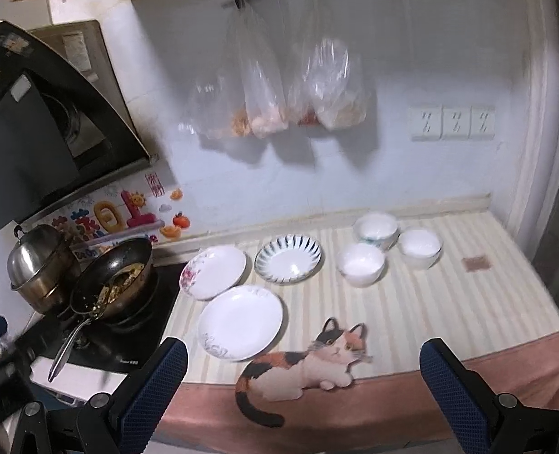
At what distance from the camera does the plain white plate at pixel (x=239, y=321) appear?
Looks like 63.5 cm.
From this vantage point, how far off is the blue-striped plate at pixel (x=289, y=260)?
Approximately 75.9 cm.
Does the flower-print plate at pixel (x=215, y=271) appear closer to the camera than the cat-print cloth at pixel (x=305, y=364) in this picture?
Nope.
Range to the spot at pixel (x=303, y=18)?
Estimated at 48.4 cm.
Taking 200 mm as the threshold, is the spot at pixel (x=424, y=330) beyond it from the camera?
Yep.
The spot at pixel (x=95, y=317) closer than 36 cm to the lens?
Nope.
